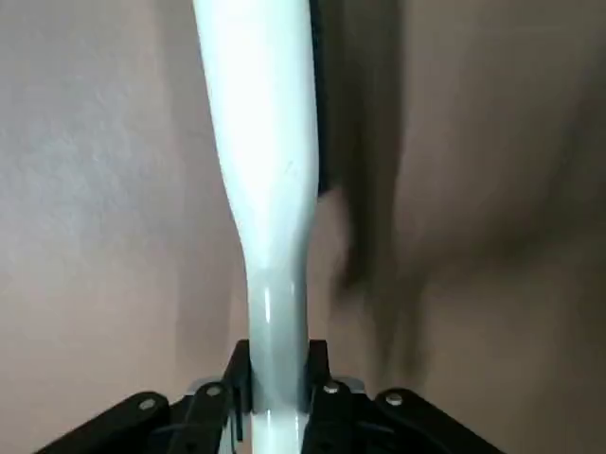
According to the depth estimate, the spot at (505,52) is 17.2 cm from the camera.
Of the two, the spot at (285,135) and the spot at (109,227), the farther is the spot at (109,227).
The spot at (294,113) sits 12.3 cm from the camera.
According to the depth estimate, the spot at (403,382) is 22.5 cm from the camera.
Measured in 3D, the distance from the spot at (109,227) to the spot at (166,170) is 4.7 cm.
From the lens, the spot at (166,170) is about 19.1 cm away.
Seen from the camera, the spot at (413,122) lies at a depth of 18.2 cm.
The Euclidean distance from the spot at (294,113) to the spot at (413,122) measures 8.4 cm.
